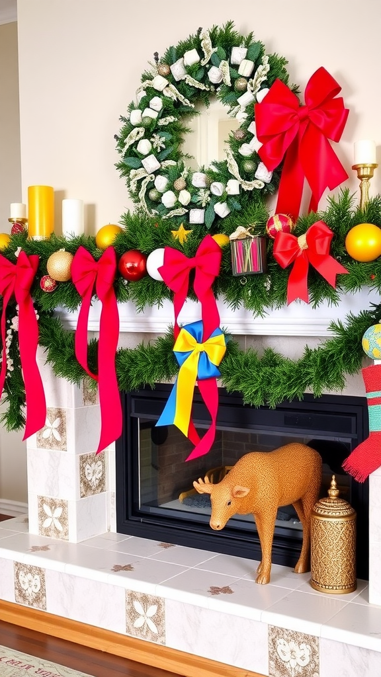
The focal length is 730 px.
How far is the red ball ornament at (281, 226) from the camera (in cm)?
190.4
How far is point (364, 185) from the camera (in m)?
1.886
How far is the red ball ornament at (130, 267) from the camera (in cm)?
218.9
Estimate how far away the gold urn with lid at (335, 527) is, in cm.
200.4
